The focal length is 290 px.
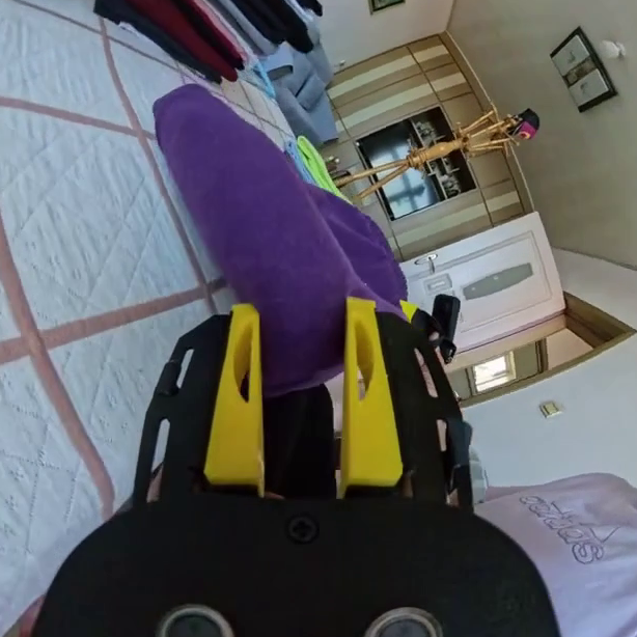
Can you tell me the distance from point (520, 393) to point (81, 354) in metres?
2.25

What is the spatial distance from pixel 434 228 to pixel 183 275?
4759 mm

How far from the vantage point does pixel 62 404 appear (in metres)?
0.15

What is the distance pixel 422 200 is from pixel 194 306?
4843mm

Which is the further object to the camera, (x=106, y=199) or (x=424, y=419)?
(x=106, y=199)

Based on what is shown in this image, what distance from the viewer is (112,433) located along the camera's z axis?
7.11 inches

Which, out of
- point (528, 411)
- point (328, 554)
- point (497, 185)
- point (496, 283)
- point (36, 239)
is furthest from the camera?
point (497, 185)

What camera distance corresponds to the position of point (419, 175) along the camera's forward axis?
4.23 m

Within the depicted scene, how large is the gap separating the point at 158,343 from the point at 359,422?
0.776 ft

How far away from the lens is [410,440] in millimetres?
72

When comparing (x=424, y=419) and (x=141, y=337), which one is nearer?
(x=424, y=419)

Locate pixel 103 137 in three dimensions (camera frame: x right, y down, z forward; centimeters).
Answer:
(-23.3, -20.0, 22.4)

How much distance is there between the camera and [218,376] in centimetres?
8.4

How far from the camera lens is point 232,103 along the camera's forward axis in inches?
25.83

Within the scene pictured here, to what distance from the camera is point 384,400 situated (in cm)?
8.1

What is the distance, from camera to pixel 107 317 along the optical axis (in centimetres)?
20.0

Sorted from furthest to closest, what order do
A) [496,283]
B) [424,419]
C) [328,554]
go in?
[496,283] → [424,419] → [328,554]

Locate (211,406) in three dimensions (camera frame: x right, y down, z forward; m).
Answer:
(-0.030, 0.025, 0.076)

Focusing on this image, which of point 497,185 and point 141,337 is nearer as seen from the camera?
point 141,337

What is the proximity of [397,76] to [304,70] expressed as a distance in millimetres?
1859

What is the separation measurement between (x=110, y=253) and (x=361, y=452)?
0.26 m

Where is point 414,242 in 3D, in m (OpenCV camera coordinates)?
(1.575, -1.217, 4.511)

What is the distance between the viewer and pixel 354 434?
7.3 cm
